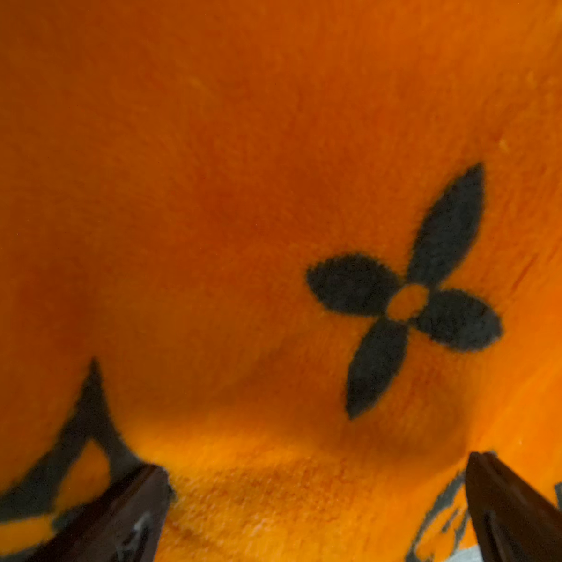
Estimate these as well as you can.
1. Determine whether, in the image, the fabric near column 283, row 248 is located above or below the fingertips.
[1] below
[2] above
2
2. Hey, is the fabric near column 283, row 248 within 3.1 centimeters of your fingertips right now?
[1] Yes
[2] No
2
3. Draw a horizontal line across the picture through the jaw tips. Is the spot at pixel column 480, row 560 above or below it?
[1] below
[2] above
1
